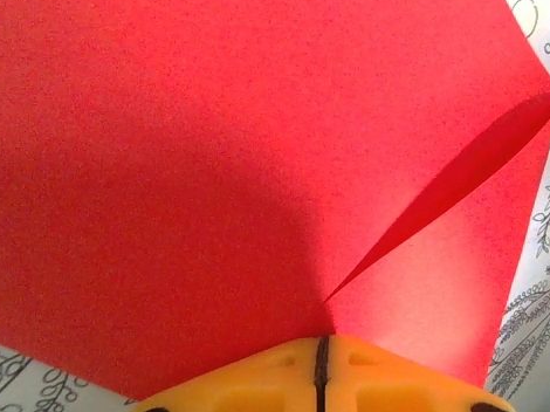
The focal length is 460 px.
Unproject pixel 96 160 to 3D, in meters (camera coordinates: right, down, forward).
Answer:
(-0.024, -0.006, 0.063)

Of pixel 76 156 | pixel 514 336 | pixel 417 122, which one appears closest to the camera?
pixel 76 156

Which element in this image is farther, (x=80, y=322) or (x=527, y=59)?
(x=527, y=59)

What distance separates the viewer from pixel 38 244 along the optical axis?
0.208ft

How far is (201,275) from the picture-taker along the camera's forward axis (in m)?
0.075

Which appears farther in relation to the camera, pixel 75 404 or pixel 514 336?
pixel 514 336

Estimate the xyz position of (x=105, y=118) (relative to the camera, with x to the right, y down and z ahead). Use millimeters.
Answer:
(-22, -12, 62)

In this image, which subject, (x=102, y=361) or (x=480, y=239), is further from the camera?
(x=480, y=239)

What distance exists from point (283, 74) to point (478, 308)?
0.258ft

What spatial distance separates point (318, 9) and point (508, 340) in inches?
4.21

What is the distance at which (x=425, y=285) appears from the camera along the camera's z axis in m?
0.099

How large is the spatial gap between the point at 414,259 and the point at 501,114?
1.43 inches

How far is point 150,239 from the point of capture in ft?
0.229

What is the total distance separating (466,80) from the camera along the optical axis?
8.7 cm

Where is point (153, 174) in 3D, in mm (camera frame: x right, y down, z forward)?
(-17, -5, 67)

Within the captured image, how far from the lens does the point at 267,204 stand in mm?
76

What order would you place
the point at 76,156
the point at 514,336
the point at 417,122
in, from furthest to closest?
the point at 514,336
the point at 417,122
the point at 76,156

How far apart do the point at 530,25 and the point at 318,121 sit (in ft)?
0.180

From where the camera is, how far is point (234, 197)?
73 millimetres

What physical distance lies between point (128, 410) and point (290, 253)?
0.122ft

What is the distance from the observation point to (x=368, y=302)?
93mm

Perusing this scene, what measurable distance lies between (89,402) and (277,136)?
5.1cm

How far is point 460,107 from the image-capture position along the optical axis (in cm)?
8.8
